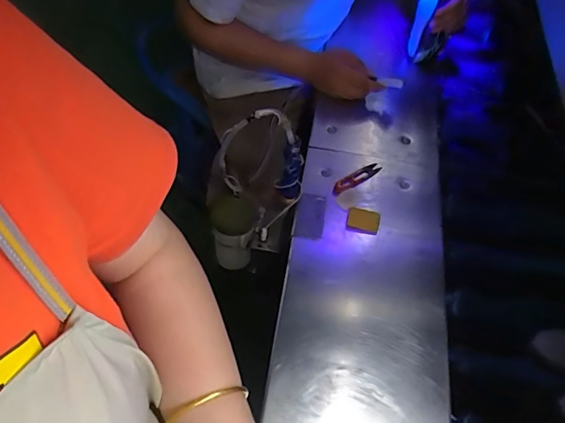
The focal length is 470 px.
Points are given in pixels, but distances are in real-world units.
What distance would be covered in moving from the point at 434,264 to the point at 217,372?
0.526 m

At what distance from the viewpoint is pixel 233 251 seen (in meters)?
0.816

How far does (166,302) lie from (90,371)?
0.414 ft

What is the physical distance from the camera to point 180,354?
1.078ft

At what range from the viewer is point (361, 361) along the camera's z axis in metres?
0.629

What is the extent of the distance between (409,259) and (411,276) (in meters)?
0.029

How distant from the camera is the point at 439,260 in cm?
76.9

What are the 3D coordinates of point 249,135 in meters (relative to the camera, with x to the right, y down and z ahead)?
(-0.066, -0.153, 0.938)

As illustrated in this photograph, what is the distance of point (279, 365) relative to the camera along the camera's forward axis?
2.026ft

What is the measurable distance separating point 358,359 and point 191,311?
0.354 meters

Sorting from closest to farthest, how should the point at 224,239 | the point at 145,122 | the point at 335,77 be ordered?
the point at 145,122
the point at 224,239
the point at 335,77

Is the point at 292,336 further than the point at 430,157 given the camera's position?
No

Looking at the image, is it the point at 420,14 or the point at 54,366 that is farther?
the point at 420,14

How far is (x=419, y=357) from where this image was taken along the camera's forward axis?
0.634 metres

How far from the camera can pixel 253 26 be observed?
0.914 m

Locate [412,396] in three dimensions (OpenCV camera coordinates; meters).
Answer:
(0.167, 0.238, 0.599)

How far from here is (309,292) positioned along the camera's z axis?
72.3 cm

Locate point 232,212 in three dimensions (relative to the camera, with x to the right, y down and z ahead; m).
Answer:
(-0.081, 0.002, 0.751)

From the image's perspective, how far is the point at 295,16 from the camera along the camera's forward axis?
0.876 m

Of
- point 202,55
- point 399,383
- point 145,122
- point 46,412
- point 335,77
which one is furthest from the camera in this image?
point 202,55

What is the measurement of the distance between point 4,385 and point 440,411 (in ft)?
1.801

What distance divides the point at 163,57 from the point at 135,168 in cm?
92.6

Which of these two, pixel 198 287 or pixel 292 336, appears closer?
pixel 198 287
